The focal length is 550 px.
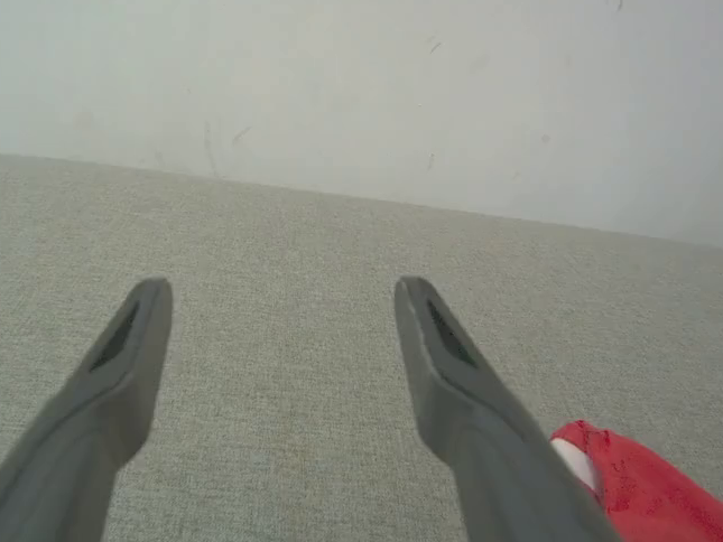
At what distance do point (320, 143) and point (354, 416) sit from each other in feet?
1.383

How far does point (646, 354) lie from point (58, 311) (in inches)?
13.35

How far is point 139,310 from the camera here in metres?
0.090

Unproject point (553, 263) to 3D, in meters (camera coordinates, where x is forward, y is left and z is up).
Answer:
(0.429, -0.141, 0.006)

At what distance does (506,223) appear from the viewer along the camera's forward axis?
1.594 feet

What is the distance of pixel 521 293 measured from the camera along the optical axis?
384 millimetres

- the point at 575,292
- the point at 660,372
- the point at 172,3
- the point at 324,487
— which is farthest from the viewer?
the point at 172,3

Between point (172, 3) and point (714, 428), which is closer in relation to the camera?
point (714, 428)

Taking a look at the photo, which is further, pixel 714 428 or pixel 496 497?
pixel 714 428

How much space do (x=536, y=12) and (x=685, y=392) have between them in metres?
0.408

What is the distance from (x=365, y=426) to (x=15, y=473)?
0.212 m

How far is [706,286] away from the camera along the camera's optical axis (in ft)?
1.443

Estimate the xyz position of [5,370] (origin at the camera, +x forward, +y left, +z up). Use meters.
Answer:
(0.252, 0.170, -0.048)

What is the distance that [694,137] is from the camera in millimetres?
662

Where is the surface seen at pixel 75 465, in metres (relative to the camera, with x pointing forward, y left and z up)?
(0.065, 0.034, -0.024)

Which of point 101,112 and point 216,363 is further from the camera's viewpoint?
point 101,112

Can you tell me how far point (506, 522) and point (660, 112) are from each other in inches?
27.12

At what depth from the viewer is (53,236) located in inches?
13.91

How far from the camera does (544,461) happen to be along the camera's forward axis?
0.071m

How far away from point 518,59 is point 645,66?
0.459 feet

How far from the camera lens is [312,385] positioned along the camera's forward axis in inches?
10.87

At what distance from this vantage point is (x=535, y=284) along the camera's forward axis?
15.58 inches

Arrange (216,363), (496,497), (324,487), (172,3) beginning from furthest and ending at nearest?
(172,3)
(216,363)
(324,487)
(496,497)
